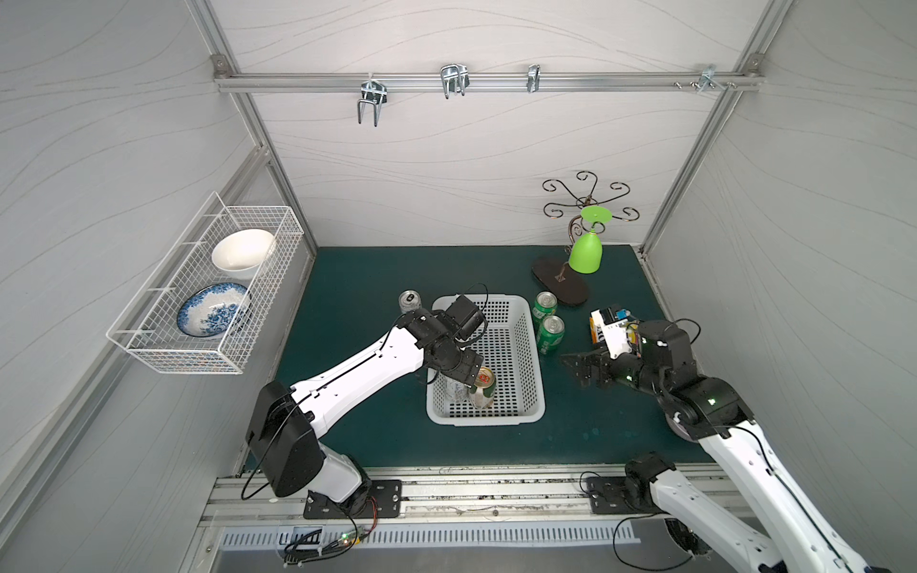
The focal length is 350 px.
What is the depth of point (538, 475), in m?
0.793
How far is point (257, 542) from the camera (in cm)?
70.1
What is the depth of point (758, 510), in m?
0.442
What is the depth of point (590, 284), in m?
1.143
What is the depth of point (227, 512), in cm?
73.3
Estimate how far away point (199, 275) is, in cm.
69.4
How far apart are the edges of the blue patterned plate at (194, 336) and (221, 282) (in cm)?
10.4
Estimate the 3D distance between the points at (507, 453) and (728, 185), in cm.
87.3
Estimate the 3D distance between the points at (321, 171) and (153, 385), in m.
0.652
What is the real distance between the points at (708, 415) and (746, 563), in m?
0.215
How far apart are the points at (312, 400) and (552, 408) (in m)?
0.529
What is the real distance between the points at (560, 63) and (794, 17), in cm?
47.7
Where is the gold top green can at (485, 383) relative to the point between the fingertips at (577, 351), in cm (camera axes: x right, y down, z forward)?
-19.0, 8.8, 7.2
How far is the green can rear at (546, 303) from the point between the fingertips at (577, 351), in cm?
24.6
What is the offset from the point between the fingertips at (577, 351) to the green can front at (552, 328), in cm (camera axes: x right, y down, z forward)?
-0.9, -2.3, 18.1
